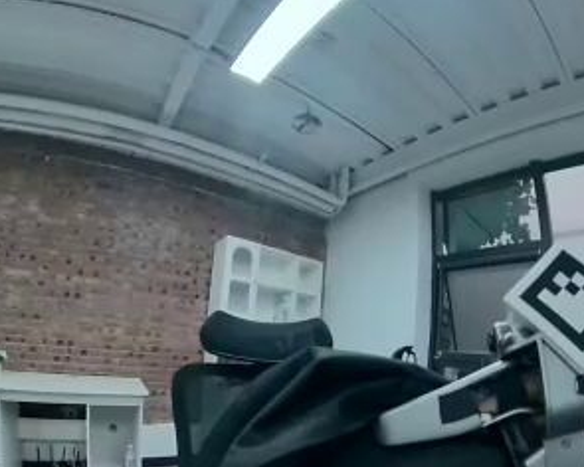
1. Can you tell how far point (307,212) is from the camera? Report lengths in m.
3.23 m
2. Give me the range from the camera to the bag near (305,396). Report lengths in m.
0.17 m
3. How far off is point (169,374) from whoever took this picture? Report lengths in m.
1.99 m
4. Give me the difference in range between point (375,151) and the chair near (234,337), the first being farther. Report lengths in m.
2.00 m
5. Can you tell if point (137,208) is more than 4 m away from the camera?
no
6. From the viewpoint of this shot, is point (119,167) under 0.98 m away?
no
